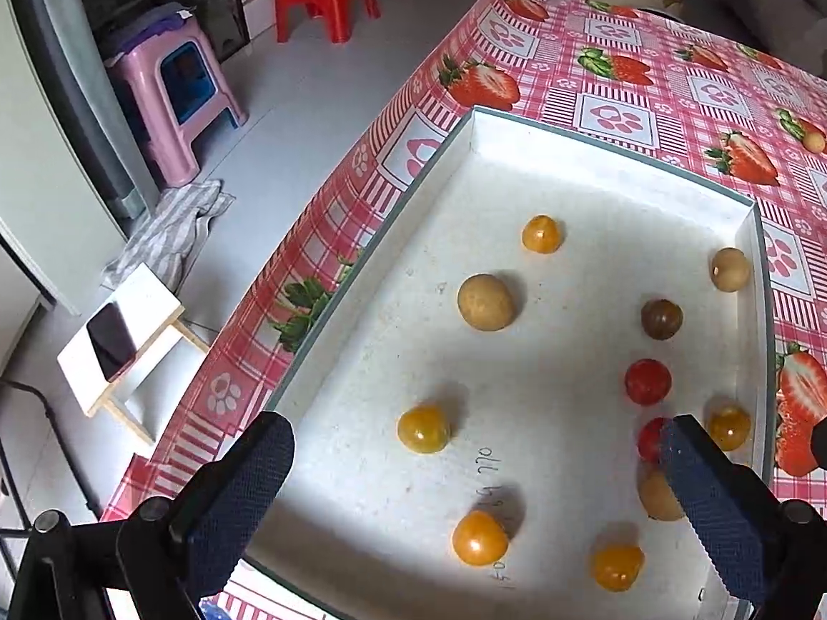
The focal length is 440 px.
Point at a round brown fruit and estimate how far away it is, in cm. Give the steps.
Location: (487, 308)
Edge pixels: (472, 277), (498, 329)
Apparent size = sqrt((498 - 472)**2 + (329 - 277)**2) = 58 px
Physical size ~ 2.7 cm
Depth = focal length * physical size / apparent size = 440 * 2.7 / 58 = 20.5 cm
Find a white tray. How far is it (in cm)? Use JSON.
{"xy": [364, 514], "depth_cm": 16.3}
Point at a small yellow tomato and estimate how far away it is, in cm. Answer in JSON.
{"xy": [614, 566], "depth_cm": 14.0}
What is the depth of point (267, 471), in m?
0.086
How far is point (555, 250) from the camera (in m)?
0.251
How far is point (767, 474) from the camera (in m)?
0.153
